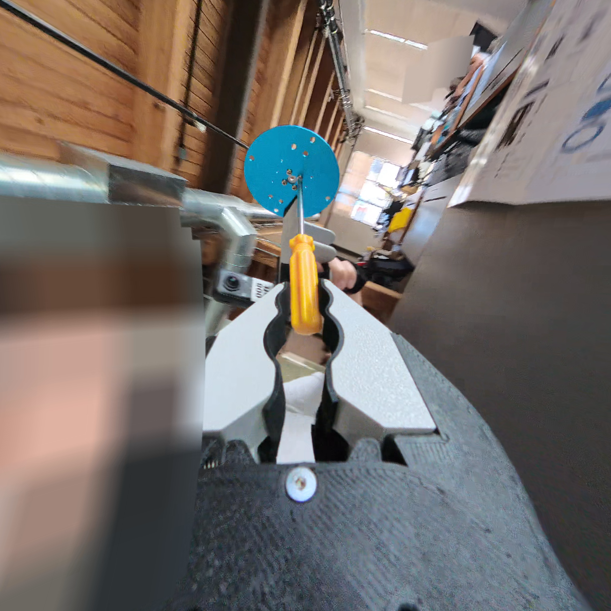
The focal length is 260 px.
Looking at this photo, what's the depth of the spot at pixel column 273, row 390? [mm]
The depth is 73 mm.

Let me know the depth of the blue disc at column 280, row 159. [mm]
The depth is 202 mm.

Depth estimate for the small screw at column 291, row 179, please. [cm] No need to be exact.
Around 22 cm.

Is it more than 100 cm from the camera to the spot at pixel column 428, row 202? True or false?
True

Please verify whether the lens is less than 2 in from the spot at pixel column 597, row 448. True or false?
False

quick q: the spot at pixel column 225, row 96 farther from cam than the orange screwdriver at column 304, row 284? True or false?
True

